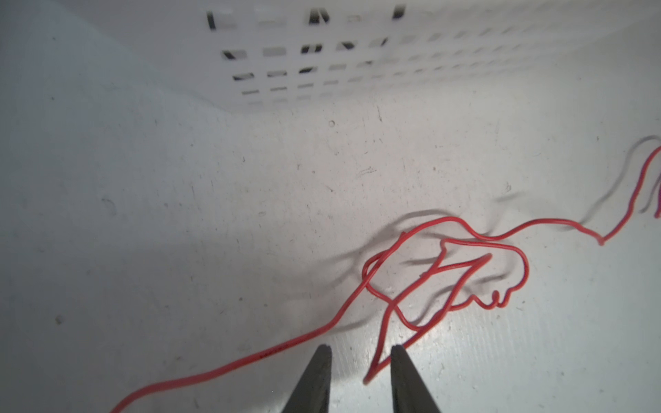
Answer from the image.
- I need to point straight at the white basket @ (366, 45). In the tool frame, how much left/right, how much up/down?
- The gripper should go 6 mm right and 104 mm up.
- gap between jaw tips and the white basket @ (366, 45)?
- The white basket @ (366, 45) is 113 mm away.
